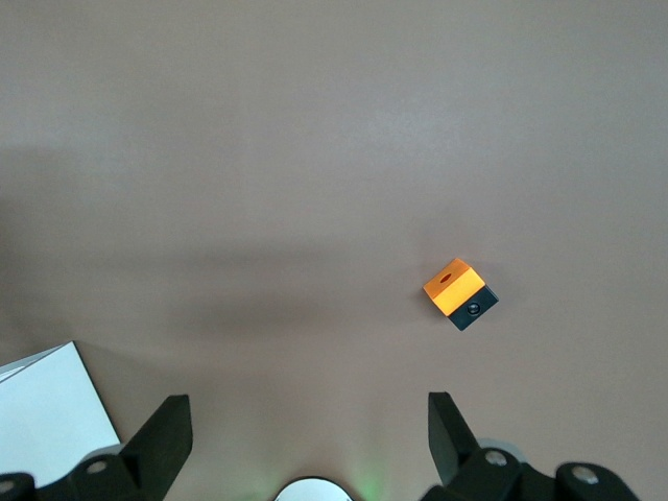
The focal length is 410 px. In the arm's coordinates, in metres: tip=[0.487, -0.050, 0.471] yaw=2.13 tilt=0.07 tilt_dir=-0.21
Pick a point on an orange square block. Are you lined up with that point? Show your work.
Orange square block: pixel (459, 293)
Going straight down, the gripper lands at: (341, 240)
Offset right in the image ≈ 0.167 m
Offset up in the image ≈ -0.067 m
Image right, in the arm's axes = (cos(yaw), sin(yaw)) = (cos(2.13), sin(2.13)) = (-0.531, 0.848)
Image up, in the arm's axes = (-sin(yaw), cos(yaw)) = (-0.848, -0.531)
Move = offset right × image right + offset up × image up = 0.167 × (-0.531, 0.848) + (-0.067) × (-0.848, -0.531) = (-0.032, 0.177) m
Target = tip + move = (0.487, -0.050) + (-0.032, 0.177) = (0.455, 0.127) m
Distance to move = √((-0.032)² + 0.177²) = 0.180 m
Lined up (within 0.02 m)? 0.180 ≥ 0.02, so no
